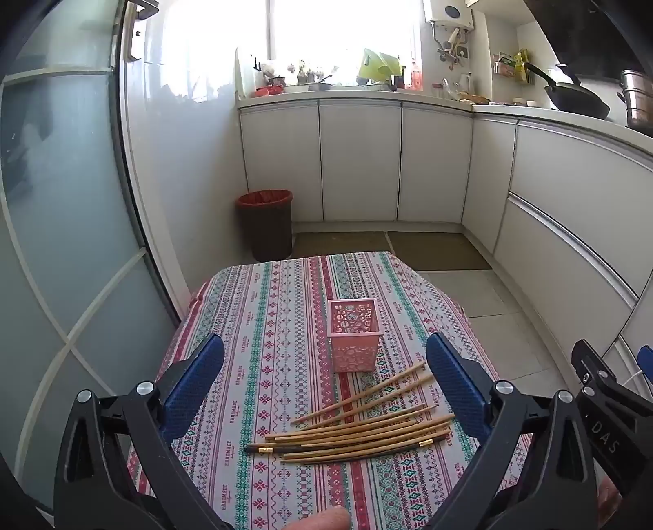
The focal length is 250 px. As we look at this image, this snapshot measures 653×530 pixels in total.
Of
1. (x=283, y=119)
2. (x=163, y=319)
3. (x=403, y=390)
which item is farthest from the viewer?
(x=283, y=119)

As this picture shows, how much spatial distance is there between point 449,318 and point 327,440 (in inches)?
13.44

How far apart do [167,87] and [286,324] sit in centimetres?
73.7

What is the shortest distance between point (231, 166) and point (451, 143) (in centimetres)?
109.9

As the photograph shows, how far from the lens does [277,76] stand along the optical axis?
52.86 inches

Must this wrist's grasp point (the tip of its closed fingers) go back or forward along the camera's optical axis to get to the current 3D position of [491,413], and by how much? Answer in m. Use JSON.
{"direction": "back", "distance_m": 0.072}

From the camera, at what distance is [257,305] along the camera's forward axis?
0.534 meters

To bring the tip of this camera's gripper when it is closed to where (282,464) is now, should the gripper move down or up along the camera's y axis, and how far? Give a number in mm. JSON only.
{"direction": "down", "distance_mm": 229}

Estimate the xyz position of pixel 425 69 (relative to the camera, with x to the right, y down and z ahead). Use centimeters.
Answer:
(68.9, -137.0, 125.2)

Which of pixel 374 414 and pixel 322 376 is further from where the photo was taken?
pixel 322 376

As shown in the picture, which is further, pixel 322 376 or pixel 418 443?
pixel 322 376

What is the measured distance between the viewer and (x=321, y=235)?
1.386 metres

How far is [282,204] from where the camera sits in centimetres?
105.5

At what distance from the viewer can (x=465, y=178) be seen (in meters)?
1.165

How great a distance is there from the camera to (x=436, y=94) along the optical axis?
132.7 cm

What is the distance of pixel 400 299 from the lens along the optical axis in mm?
538

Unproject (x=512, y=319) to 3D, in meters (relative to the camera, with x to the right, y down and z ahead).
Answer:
(0.726, 0.207, 0.769)

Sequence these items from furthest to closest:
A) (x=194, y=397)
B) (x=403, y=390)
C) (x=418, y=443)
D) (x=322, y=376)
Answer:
(x=322, y=376), (x=403, y=390), (x=418, y=443), (x=194, y=397)

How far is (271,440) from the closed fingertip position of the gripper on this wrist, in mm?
270

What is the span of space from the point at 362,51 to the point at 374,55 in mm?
102

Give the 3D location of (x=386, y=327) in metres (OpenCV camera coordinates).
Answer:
(0.116, 0.118, 0.467)

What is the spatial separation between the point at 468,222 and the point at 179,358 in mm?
1420

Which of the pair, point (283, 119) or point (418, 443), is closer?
point (418, 443)

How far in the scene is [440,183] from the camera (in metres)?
1.202

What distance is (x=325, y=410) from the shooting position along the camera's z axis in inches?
12.87

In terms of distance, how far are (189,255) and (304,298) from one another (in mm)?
454

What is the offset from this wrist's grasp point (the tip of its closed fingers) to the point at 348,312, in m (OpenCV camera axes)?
(0.036, 0.039, 0.268)
